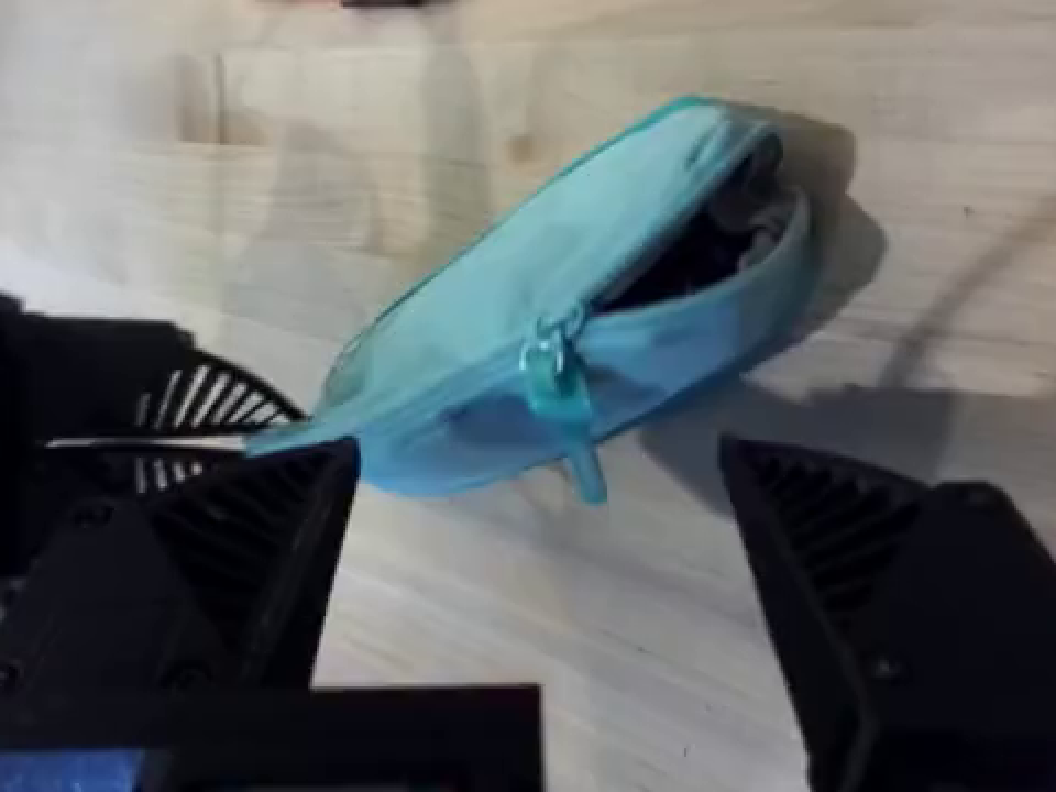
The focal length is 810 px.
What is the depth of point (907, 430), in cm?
24.7
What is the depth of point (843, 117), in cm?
24.4
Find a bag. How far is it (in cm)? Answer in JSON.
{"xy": [515, 381], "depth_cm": 21.6}
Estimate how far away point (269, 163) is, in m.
0.408
